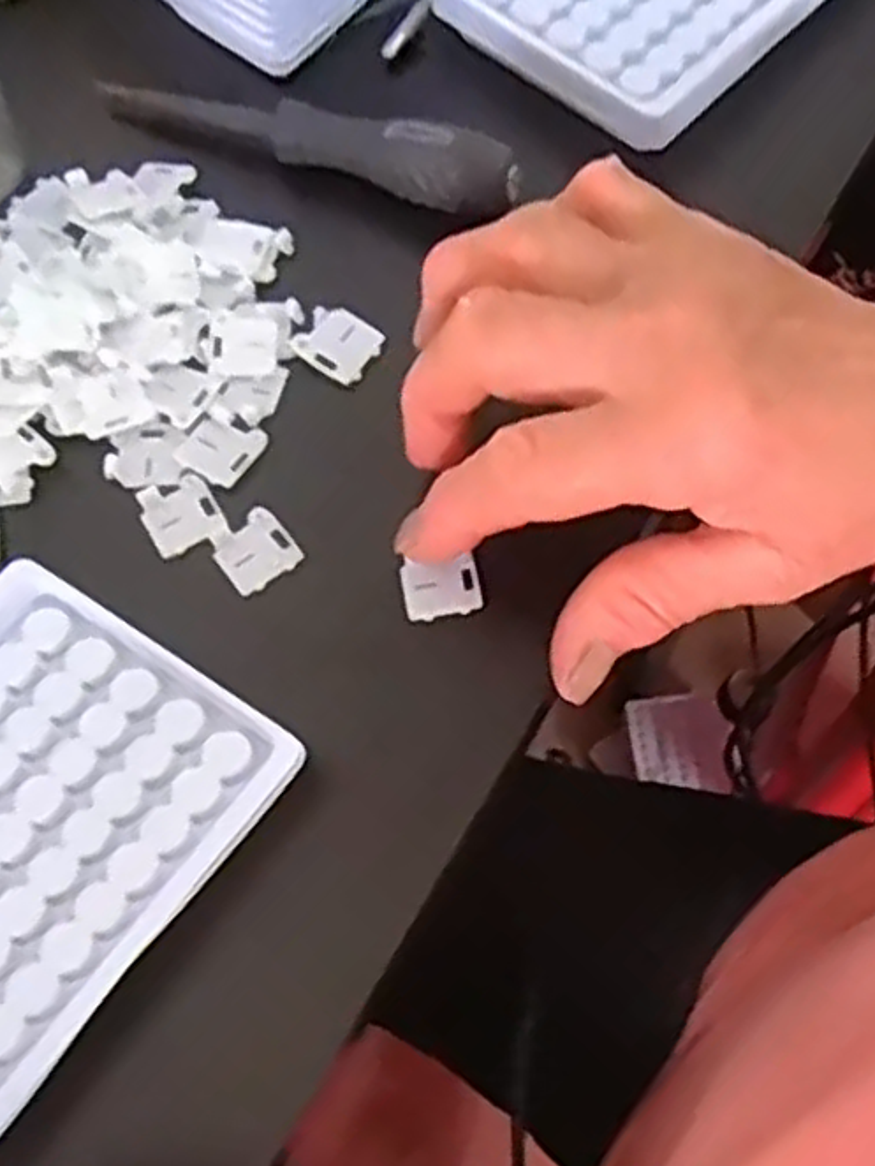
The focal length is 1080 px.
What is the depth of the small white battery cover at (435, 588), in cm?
29.1
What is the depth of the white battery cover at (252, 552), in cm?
29.6
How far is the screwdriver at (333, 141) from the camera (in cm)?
33.4
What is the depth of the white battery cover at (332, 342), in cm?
31.9
